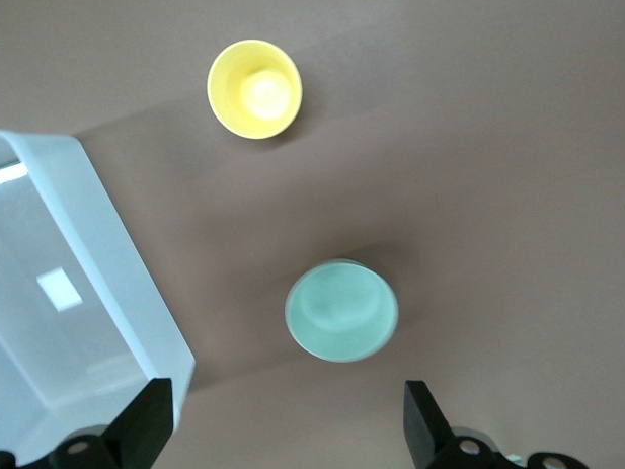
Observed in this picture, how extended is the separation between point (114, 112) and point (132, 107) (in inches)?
0.76

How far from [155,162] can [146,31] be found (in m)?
0.13

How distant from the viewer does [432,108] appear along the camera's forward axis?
40.5 cm

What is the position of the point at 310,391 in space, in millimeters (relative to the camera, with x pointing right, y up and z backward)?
(-3, -209, -519)

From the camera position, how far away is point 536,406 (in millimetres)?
524

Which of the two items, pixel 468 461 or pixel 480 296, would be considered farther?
pixel 480 296

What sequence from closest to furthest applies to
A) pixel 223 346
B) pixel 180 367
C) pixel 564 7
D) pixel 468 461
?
pixel 468 461
pixel 564 7
pixel 180 367
pixel 223 346

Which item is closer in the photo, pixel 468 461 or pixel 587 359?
pixel 468 461

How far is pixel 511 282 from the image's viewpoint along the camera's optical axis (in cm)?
46.6

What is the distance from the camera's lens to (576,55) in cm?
38.8

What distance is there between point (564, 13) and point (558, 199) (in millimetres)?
186

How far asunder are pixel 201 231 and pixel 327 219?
5.70 inches

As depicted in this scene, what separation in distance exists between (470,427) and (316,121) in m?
0.46

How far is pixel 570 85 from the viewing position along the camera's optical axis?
1.302 ft

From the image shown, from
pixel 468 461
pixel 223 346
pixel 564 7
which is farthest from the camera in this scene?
pixel 223 346

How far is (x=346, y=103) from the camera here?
0.40 metres

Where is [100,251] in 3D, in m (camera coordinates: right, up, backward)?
(-0.203, -0.017, -0.376)

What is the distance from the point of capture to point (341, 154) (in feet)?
1.38

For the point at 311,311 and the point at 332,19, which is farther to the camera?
the point at 311,311

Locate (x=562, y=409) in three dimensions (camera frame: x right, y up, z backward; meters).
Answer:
(0.341, -0.239, -0.525)

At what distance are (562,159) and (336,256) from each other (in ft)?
0.88

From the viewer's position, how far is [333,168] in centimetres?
42.5

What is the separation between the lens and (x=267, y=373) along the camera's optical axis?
1.671 ft
